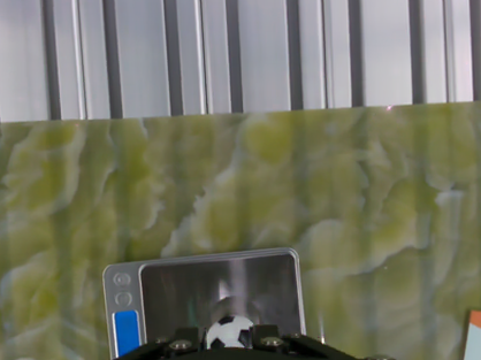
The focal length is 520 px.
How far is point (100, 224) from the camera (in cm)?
34.5
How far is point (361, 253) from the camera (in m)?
0.348
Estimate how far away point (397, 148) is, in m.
0.345
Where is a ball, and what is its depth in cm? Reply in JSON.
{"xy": [229, 330], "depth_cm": 29.9}
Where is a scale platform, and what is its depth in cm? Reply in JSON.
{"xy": [220, 282], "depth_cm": 33.4}
